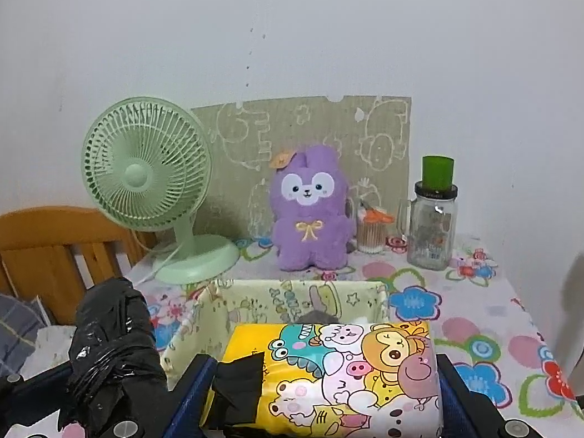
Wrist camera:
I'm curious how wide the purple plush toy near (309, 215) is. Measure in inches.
Approximately 4.9 in.
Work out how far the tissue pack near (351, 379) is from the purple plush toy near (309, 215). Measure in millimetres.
Approximately 474 mm.
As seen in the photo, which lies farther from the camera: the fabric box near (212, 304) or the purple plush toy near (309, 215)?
The purple plush toy.
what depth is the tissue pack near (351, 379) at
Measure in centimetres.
Approximately 10.0 cm.
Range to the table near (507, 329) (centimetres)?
Approximately 41.8 cm.
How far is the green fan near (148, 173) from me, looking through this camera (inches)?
Approximately 16.8 in.
